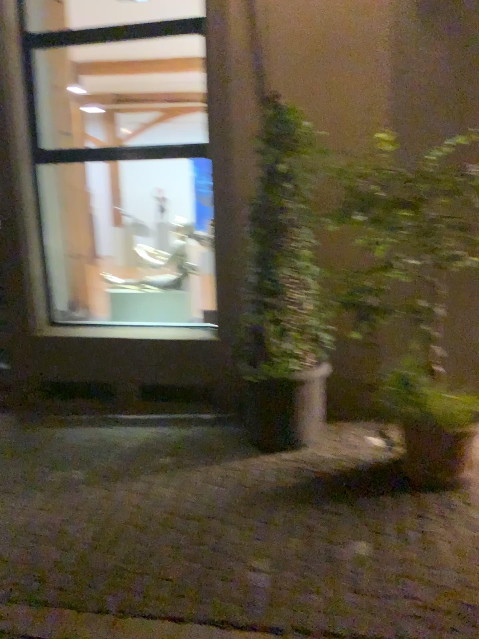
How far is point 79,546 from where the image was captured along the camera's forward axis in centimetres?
257

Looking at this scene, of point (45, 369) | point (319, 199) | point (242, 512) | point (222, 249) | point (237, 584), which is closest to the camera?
point (237, 584)

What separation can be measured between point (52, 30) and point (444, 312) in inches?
140

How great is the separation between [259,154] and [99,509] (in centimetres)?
240

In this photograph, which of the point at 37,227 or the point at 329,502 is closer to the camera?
the point at 329,502

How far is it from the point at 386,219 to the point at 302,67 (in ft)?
4.91

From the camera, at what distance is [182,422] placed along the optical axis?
12.8 feet

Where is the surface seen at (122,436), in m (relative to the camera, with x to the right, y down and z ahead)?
(-0.82, 0.87, 3.74)

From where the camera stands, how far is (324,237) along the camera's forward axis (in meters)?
3.57

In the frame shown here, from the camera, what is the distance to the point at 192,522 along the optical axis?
2.70 m

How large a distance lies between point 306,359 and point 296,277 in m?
0.51

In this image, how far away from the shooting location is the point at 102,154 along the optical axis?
3.94 m

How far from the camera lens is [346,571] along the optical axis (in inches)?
89.5

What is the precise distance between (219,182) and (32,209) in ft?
5.09

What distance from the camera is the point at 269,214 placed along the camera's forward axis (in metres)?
3.43

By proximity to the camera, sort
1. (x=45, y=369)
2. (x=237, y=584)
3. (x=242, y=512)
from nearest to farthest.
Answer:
(x=237, y=584) → (x=242, y=512) → (x=45, y=369)

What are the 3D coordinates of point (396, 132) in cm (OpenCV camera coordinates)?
(101, -115, 340)

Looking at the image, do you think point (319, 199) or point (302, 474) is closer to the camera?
point (302, 474)

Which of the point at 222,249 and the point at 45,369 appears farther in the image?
the point at 45,369

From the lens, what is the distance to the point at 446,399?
2.80 meters

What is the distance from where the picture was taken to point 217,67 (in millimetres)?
3555

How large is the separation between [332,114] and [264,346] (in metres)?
1.62

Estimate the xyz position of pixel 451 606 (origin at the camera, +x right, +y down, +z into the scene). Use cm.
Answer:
(83, 114, 206)
